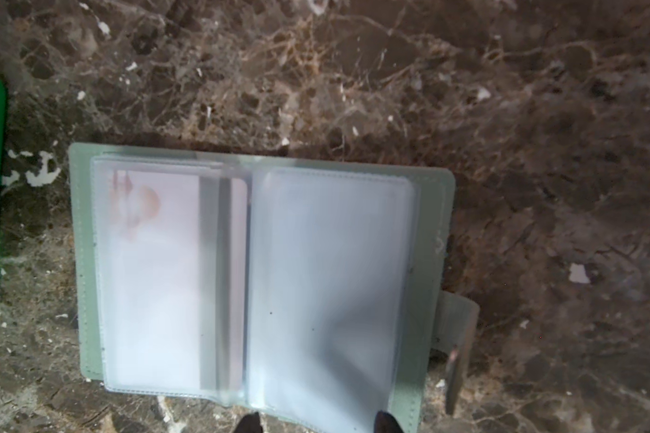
Which horizontal direction should the pale pink card be moved so that it is in the centre of the image, not off to one side? Right.
What should the robot do to move the card holder near (254, 270) to where the pale pink card near (169, 276) is? Give the distances along the camera's left/right, up/down and forward/back. Round it. Left by 0.04m / down by 0.00m / forward by 0.01m.
